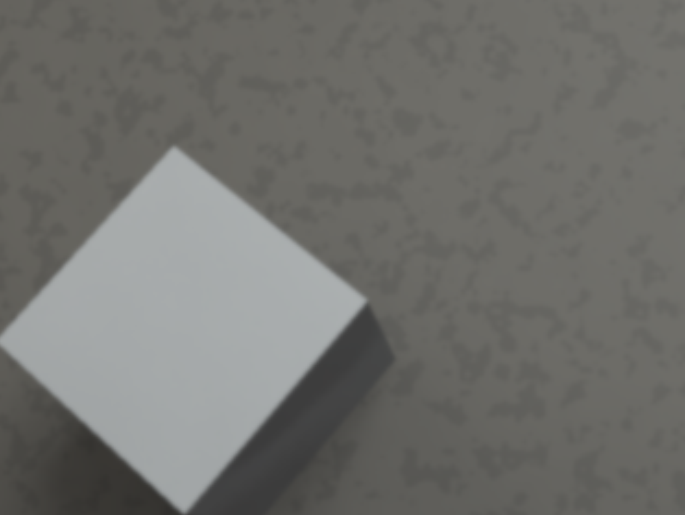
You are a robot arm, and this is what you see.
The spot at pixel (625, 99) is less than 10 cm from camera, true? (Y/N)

N.

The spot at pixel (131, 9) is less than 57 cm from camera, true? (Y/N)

Y.

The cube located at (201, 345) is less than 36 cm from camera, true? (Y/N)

Y.

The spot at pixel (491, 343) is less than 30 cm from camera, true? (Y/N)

Y.

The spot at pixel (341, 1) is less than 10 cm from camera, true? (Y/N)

N.

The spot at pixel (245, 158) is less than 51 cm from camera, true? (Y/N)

Y.

